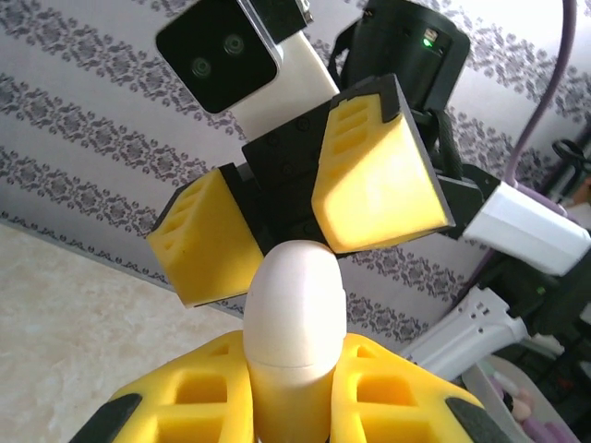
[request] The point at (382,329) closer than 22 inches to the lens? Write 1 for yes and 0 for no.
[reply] 0
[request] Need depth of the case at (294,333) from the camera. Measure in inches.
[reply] 2.7
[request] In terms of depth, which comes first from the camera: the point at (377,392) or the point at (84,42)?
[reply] point at (377,392)
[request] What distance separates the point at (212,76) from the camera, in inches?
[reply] 6.2
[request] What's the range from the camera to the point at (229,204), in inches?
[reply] 6.0
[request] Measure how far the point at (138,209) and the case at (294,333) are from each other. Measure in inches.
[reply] 28.0
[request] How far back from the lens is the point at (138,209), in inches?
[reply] 28.1
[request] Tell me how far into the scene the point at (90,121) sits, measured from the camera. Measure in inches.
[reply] 25.7
